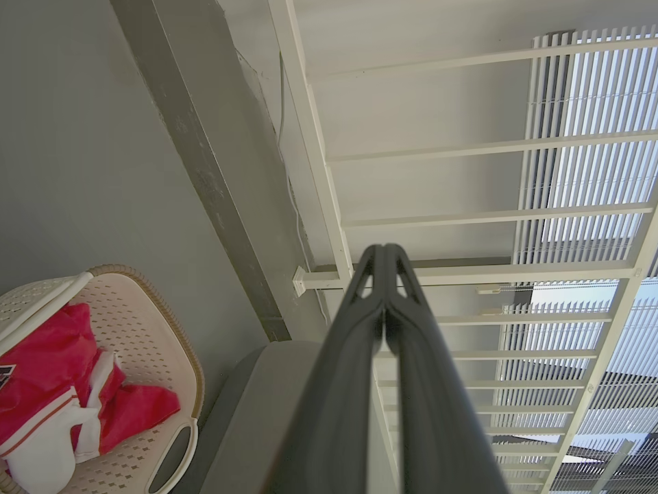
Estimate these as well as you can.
### From the camera's point of view, is the laundry basket at (145, 315) or the surface at (118, 46) farther away?
The surface at (118, 46).

### Is the surface at (554, 145) more in the foreground than the surface at (521, 409)?
Yes.

### Depth reading at the surface at (545, 22)? A rough figure will do.
Around 687 mm.

